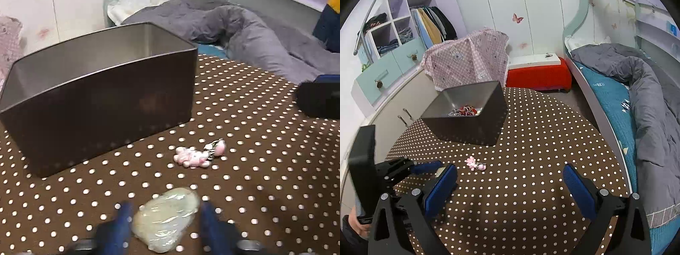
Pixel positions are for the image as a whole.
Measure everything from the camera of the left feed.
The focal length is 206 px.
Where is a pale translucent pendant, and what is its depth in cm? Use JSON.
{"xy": [166, 223], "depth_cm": 11.0}
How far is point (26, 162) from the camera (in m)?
0.148
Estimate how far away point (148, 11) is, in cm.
115.6
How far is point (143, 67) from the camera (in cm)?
11.9
